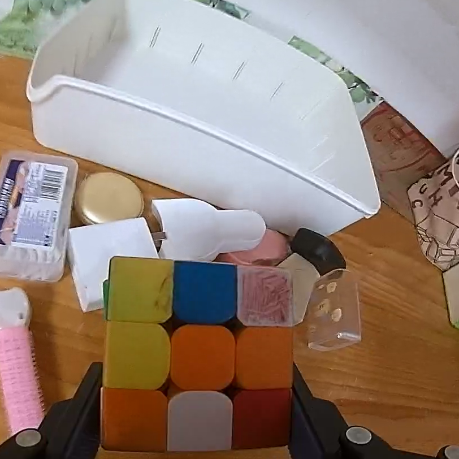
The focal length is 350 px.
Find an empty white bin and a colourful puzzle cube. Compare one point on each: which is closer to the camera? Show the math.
Empty white bin: pixel (200, 129), depth ≈ 22.5 cm
Colourful puzzle cube: pixel (198, 349), depth ≈ 8.8 cm
Depths: 8.8 < 22.5
Answer: colourful puzzle cube
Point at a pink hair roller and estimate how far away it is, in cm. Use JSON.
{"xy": [17, 366], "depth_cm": 18.0}
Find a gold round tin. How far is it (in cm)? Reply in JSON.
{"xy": [107, 196], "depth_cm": 25.6}
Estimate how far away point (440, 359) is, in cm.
38.1
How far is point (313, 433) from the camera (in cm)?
7.6
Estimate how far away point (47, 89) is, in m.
0.201
